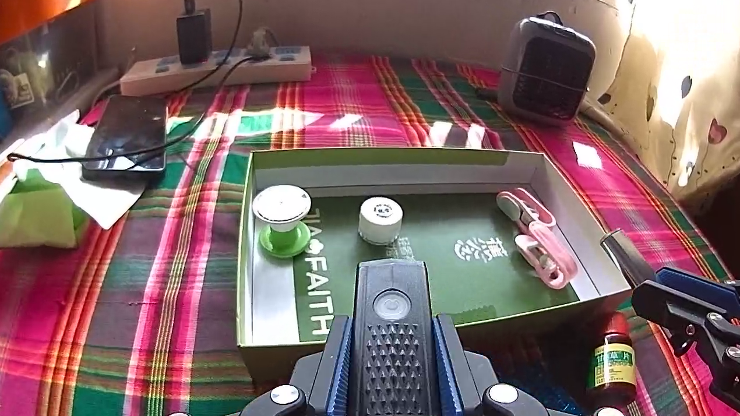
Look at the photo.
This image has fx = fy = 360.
How much distance lies between the green box at (267, 349) and the power strip at (250, 71), point to point? (Unit: centimeters) Number only.
36.5
What's nearer the camera in this picture, the power strip or the white cap?
white cap
Can you estimate how wide the white cap actually is? (Unit: centimeters) Number only.
2.7
Does the small green-labelled bottle or the green box sit farther from the camera?
small green-labelled bottle
At what distance from the camera does the green-and-white spool appear? (Unit: centimeters) Number only.
19.3
